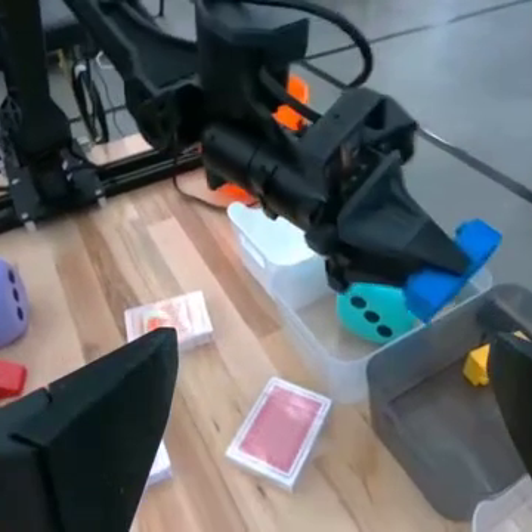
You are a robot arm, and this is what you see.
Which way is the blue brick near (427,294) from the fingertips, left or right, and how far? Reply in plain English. Taken left-right from the claw, the blue brick near (427,294) is located 75 mm right.
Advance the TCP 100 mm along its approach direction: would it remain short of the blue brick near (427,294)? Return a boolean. true
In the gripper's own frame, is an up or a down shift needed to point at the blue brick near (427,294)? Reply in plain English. To aim directly at the blue brick near (427,294), the end effector must shift, in its own frame, down.
